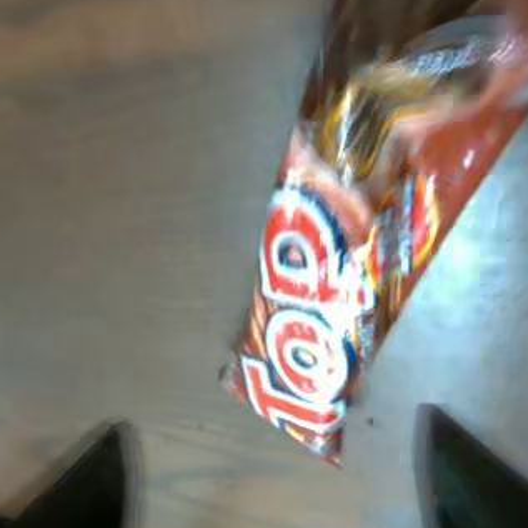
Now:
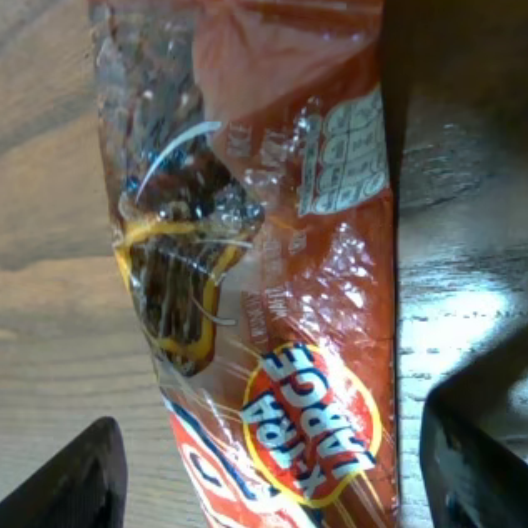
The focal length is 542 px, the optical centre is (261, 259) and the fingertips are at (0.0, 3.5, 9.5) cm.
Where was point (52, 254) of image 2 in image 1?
out of view
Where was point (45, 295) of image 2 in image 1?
[61, 48]
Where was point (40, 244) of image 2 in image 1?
out of view
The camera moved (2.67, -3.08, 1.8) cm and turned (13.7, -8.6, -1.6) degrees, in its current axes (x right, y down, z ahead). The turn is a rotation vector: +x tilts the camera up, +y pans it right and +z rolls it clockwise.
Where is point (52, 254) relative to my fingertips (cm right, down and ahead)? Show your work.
Same point in image 1: out of view, so can't triangulate
Depth ~ 13.1 cm
Right of the camera = (x - centre x) * depth / focal length = (52 - 261) * 13.1 / 542 = -5.1 cm
Down from the camera = (y - centre y) * depth / focal length = (254 - 259) * 13.1 / 542 = -0.1 cm
Offset = (right, down, depth) - fingertips = (-5.1, -0.1, 13.1) - (0.0, 3.5, 9.5) = (-5.1, -3.6, 3.6) cm
Between the fingers? no
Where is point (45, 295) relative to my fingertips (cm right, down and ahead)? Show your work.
Same point in image 1: (61, 48)
Lens distortion: small
Corrected for the turn = (61, 48) rotated by (-13.7, 8.6, 1.6) degrees = (162, 189)
Parallax in x = 162 - 45 = 117 px
Pixels from centre = 162 - 261 = -99 px
Depth = (focal length * move right - pixels from centre * move ahead) / parallax = (542 * 2.67 - (-99) * 1.8) / 117 = (1447.14 - (-178.2)) / 117 = 1625.34 / 117 = 13.9 cm
Right of the camera = (x - centre x) * depth / focal length = (45 - 261) * 13.9 / 542 = -5.5 cm
Down from the camera = (y - centre y) * depth / focal length = (295 - 259) * 13.9 / 542 = 0.9 cm
Offset = (right, down, depth) - fingertips = (-5.5, 0.9, 13.9) - (0.0, 3.5, 9.5) = (-5.5, -2.6, 4.4) cm
Between the fingers? no
